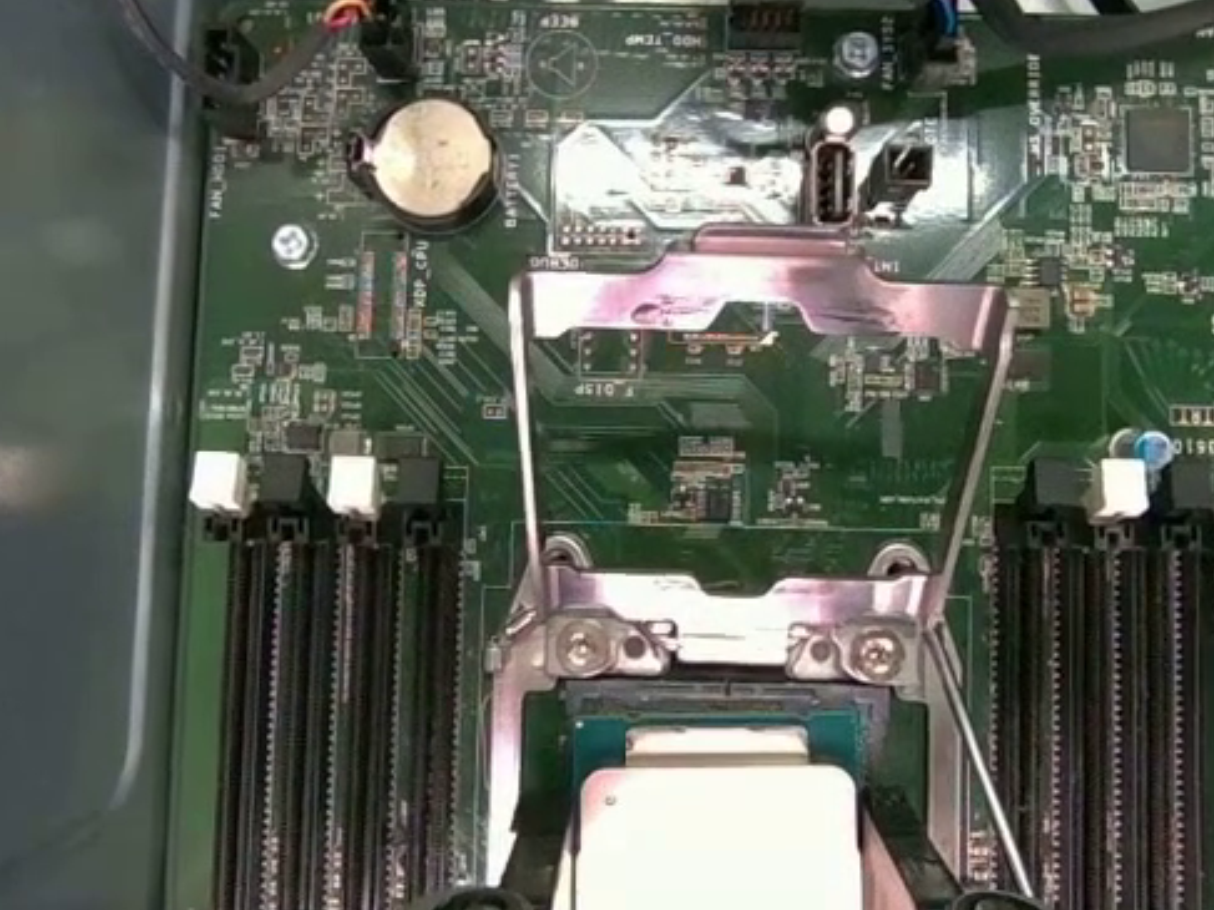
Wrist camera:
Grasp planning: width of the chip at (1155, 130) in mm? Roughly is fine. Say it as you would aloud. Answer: eleven millimetres
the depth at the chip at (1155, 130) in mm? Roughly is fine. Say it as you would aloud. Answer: one hundred sixty-eight millimetres
